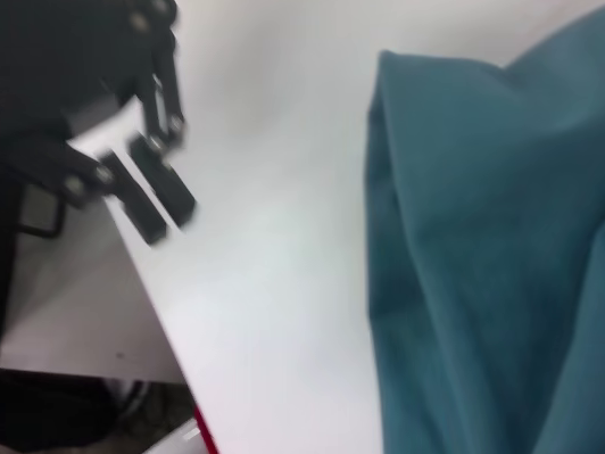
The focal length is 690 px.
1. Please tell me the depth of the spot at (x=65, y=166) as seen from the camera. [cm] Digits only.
23.3
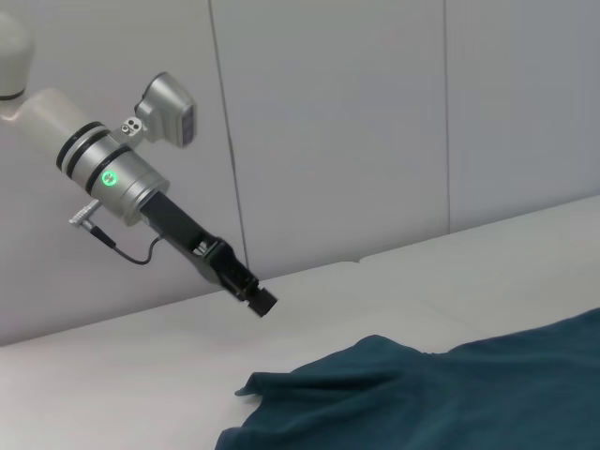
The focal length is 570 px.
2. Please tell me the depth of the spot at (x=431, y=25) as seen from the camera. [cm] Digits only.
88.6
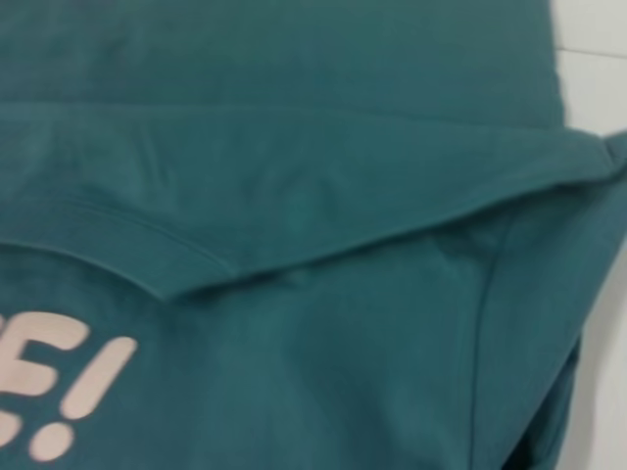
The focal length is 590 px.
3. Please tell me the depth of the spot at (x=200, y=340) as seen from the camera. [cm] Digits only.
22.2
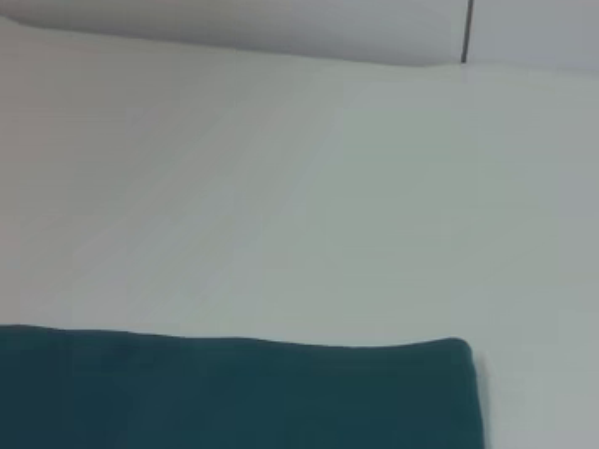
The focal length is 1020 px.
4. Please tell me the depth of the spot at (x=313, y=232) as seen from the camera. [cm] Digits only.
55.3
